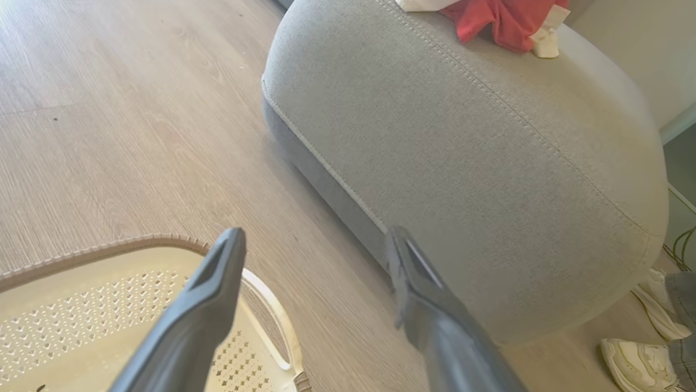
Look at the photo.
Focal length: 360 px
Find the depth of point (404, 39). Depth: 0.422 m.
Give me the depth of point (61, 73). That's 0.539 m.
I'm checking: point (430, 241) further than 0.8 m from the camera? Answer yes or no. no
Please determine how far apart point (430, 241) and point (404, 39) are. About 0.255 m, straight-line.
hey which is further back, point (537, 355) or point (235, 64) The farther one is point (235, 64).
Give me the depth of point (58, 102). The depth is 0.504 m.
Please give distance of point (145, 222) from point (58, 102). roughly 0.251 m
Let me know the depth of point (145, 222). Its depth is about 0.460 m.
